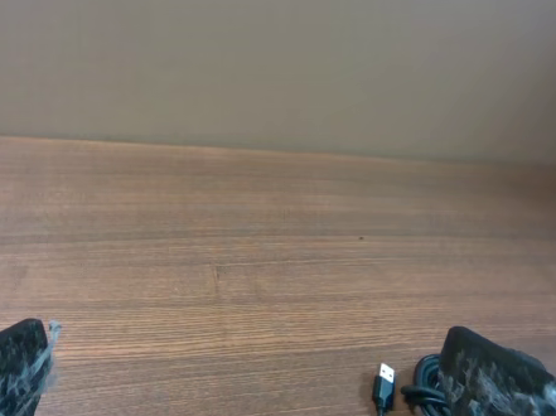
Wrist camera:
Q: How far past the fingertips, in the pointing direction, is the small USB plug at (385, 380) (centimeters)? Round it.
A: 13 centimeters
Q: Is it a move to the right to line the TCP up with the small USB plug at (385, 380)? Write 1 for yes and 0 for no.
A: 1
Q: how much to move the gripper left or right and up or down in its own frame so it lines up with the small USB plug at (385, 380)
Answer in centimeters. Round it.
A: right: 10 centimeters; down: 17 centimeters
